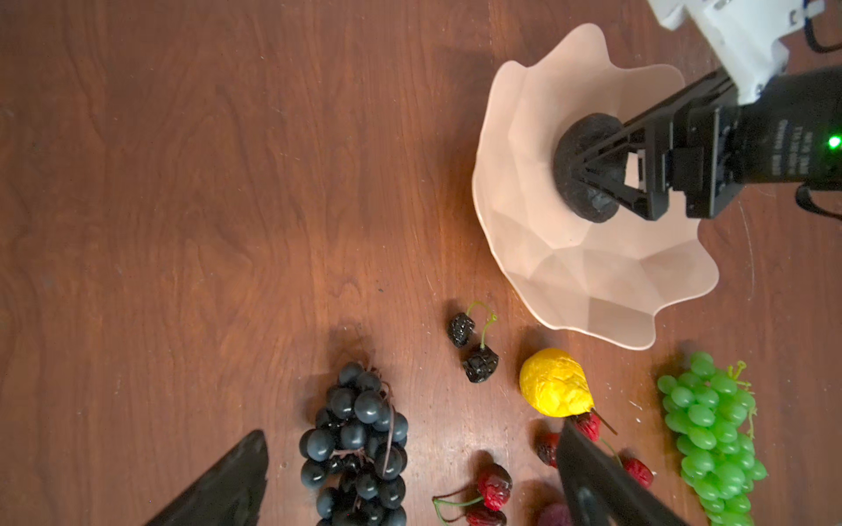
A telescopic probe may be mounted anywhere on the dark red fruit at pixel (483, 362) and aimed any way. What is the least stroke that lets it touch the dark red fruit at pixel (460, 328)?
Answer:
~0.4 in
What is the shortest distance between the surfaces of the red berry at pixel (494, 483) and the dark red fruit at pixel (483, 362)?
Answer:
~2.9 in
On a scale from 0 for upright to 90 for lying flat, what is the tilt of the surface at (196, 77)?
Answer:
~90 degrees
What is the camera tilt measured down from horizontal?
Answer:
~75 degrees
